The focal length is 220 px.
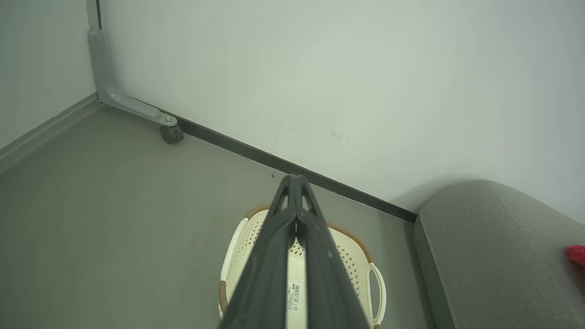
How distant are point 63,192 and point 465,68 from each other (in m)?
0.908

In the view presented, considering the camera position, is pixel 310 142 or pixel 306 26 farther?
pixel 310 142

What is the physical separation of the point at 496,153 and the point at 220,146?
801 mm

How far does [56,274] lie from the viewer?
35.8 cm

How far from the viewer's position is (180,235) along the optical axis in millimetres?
490

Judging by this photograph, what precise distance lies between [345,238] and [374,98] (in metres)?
0.349

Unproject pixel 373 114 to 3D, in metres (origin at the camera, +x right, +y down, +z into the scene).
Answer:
(0.207, -0.159, 0.573)

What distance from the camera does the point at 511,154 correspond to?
58.7 cm

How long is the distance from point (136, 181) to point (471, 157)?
2.931 ft

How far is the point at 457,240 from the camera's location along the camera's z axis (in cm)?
56.3

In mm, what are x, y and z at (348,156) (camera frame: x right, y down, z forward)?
(168, -58, 672)

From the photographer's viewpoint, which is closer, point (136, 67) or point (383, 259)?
point (136, 67)

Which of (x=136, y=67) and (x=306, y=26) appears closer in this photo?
(x=306, y=26)

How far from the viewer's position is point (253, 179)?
0.677m

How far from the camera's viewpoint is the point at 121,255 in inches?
16.51

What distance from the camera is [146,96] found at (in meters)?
0.610

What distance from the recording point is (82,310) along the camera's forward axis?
1.140 feet

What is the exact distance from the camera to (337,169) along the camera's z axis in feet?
2.336

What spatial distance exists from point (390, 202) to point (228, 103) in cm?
62.4

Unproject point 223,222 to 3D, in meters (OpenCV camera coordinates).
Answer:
(-0.175, 0.119, 0.552)

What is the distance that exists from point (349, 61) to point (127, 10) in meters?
0.516
